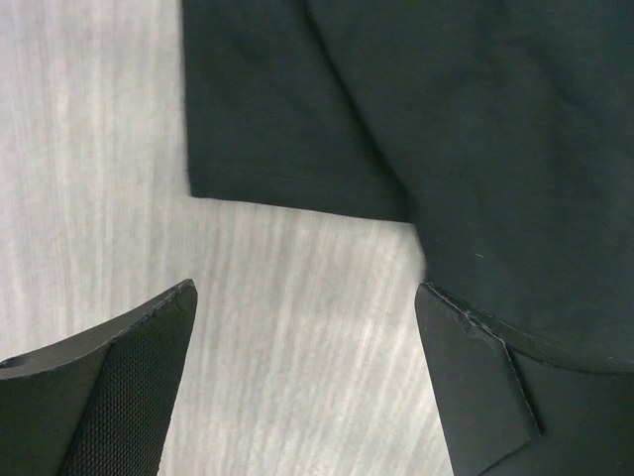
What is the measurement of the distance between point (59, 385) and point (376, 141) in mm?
153

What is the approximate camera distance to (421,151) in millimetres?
179

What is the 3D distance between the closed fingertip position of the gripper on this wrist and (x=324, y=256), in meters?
0.060

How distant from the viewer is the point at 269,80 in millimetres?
180

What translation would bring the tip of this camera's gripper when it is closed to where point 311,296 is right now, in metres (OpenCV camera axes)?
(0.000, 0.013, 0.069)

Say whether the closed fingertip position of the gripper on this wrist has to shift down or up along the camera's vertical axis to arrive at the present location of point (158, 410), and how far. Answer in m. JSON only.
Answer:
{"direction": "down", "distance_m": 0.030}

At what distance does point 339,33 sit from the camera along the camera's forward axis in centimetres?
16.7

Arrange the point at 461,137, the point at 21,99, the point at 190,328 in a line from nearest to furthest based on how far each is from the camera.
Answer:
1. the point at 190,328
2. the point at 461,137
3. the point at 21,99

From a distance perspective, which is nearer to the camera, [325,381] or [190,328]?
[190,328]

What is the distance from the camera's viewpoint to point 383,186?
190 millimetres

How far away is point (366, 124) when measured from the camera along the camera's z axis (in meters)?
0.181

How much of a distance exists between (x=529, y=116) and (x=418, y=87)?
0.050 meters

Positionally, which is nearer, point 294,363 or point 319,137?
point 319,137

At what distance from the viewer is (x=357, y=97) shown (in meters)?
0.176

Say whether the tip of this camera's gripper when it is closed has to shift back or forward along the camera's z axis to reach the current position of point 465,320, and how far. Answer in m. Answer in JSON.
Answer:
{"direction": "back", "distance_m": 0.046}

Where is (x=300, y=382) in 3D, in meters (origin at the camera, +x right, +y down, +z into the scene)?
(-0.011, 0.088, 0.241)

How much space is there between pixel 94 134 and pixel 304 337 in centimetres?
16.0

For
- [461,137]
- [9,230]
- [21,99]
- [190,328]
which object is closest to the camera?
[190,328]

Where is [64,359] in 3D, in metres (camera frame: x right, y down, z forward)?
(-0.050, 0.024, 0.076)

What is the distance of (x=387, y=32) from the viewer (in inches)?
6.48

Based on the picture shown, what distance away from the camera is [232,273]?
22.1 centimetres

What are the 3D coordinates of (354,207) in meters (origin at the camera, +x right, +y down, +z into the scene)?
(0.018, -0.016, 0.196)

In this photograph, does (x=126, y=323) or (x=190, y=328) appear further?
(x=190, y=328)

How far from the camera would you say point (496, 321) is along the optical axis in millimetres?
102

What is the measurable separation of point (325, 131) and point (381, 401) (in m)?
0.163

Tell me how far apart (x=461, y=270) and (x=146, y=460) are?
0.515 ft
